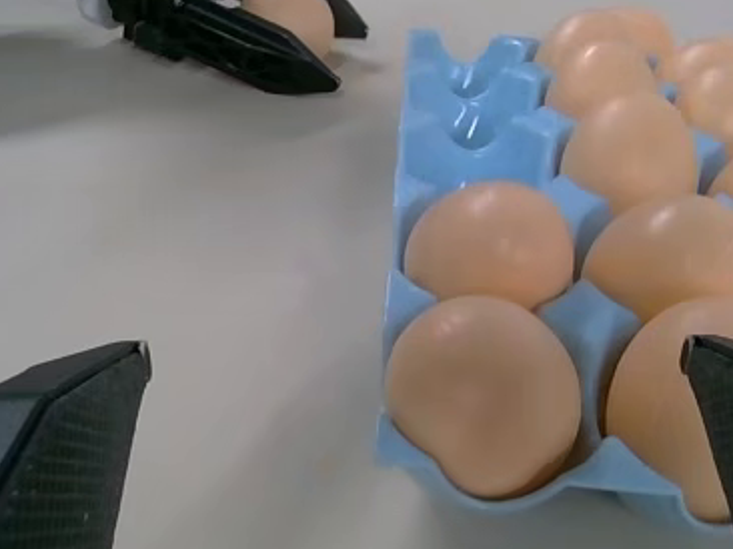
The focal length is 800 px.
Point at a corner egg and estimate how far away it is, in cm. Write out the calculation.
Location: (479, 377)
Edge pixels: (415, 320), (560, 466)
Size in the image = √((560 − 415)² + (466 − 320)²) = 206 px
True size ≈ 4.2 cm
Distance = focal length × true size / size in the image = 800 × 4.2 / 206 = 16.3 cm
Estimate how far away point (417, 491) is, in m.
0.182
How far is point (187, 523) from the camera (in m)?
0.169
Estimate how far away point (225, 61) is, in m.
0.338
